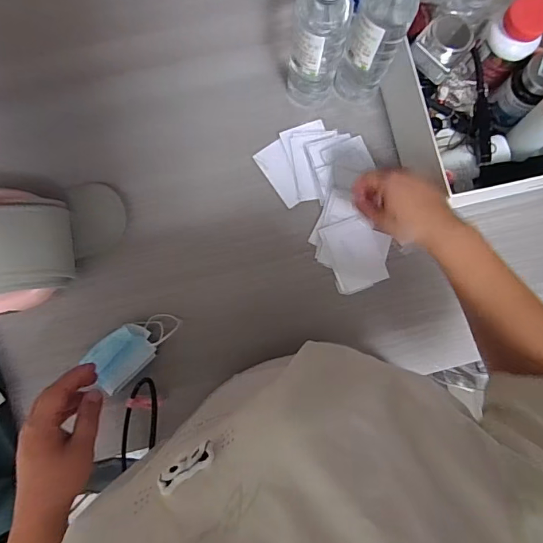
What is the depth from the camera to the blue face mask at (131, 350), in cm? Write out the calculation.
Edge pixels: (98, 388), (171, 314)
Real size parallel to the image plane ≈ 13.2 cm
Size in pixels = √((171 - 98)² + (388 - 314)²) = 104 px
Focal length ≈ 440 px
Distance = focal length × real size / size in pixels = 440 × 13.2 / 104 = 55.8 cm
